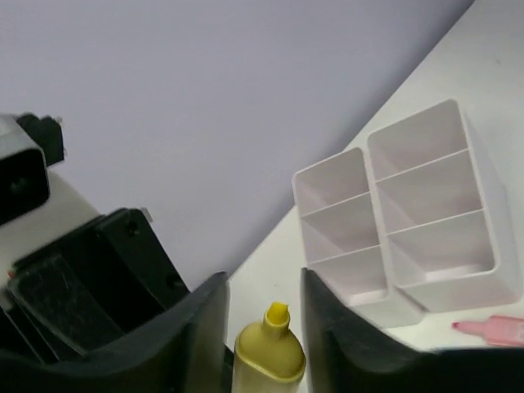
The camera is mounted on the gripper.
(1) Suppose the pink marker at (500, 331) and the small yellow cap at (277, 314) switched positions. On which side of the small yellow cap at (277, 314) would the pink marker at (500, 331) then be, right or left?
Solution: left
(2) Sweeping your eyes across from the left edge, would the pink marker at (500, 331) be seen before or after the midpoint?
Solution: after
